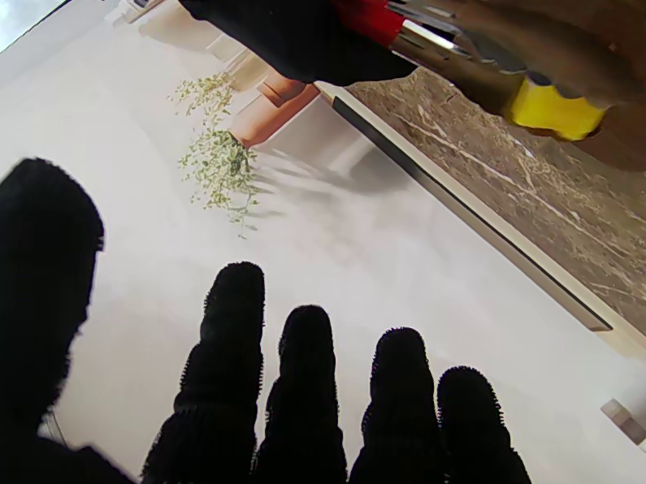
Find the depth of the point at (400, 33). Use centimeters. 25.8 centimeters.
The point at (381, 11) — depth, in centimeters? 25.2 centimeters.
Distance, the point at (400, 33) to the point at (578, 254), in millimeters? 289 millimeters.
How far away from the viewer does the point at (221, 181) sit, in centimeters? 74.1 centimeters.
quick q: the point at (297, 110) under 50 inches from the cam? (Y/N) Y.
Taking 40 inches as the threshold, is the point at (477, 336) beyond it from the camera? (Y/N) N.
